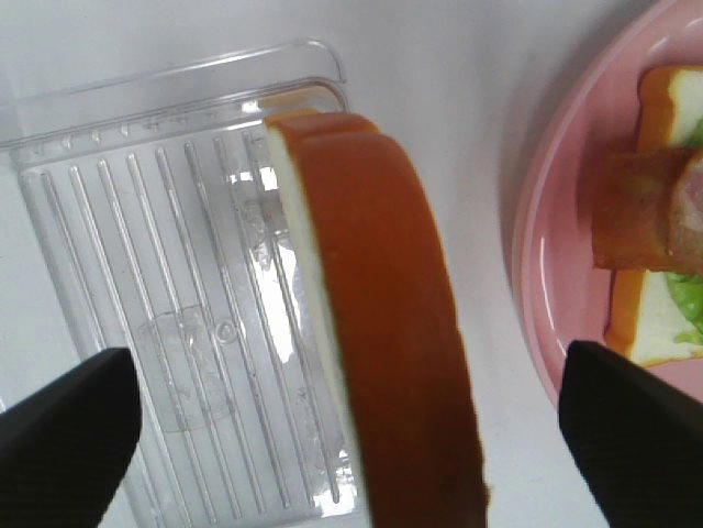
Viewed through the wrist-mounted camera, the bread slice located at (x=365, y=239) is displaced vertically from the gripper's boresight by 4 centimetres up.
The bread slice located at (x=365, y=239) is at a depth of 8 centimetres.
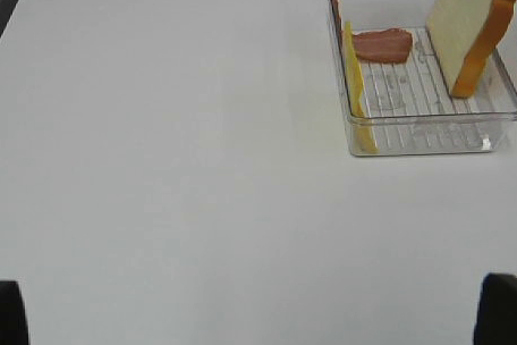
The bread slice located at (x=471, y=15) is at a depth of 47 centimetres.
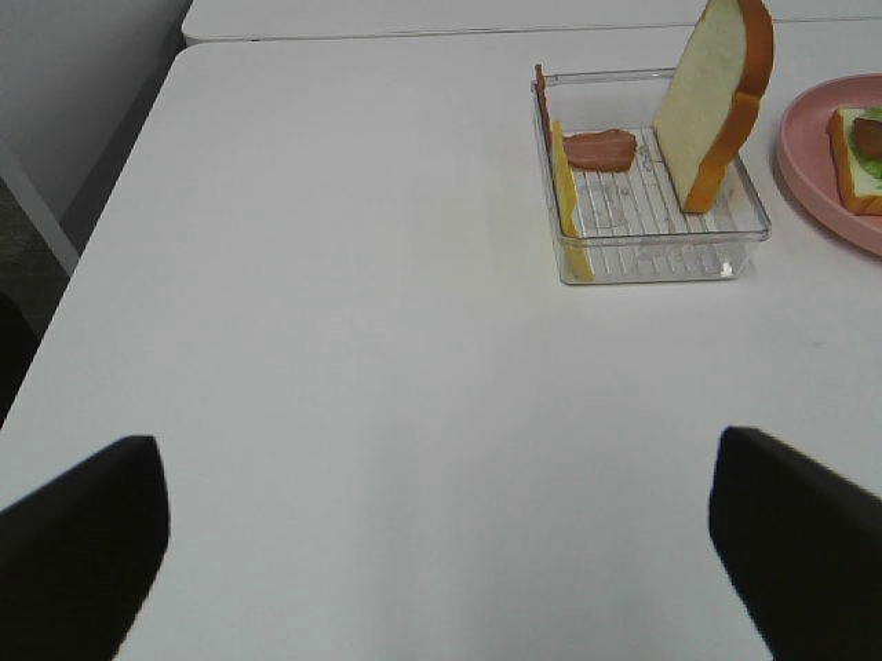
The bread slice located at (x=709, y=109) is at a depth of 47 centimetres.
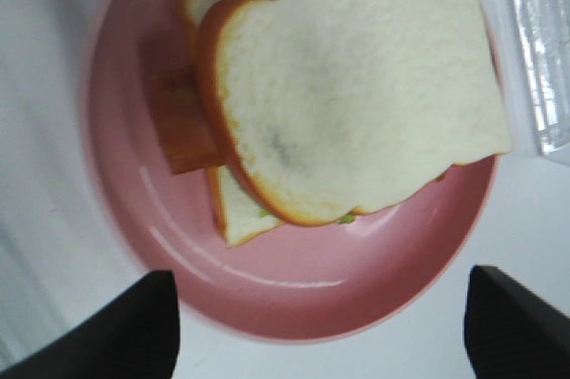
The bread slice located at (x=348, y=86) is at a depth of 19 centimetres.
